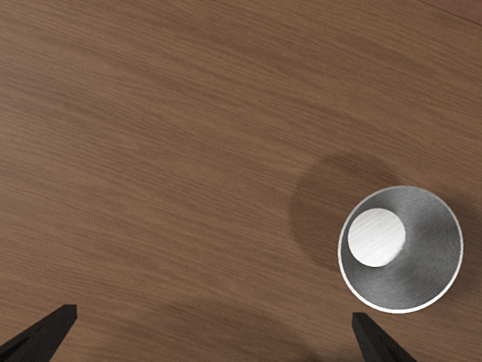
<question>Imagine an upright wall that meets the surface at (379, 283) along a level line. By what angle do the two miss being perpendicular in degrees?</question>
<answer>65 degrees</answer>
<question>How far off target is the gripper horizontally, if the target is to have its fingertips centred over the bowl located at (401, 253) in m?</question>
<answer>0.121 metres</answer>
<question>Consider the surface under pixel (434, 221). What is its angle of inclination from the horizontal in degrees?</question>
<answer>66 degrees</answer>
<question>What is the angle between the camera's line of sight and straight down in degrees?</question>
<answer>5 degrees</answer>
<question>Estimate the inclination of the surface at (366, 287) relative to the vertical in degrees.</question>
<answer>24 degrees</answer>
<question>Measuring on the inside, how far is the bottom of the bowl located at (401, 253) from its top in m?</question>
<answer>0.040 metres</answer>
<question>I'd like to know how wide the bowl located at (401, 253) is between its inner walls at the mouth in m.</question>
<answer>0.080 metres</answer>
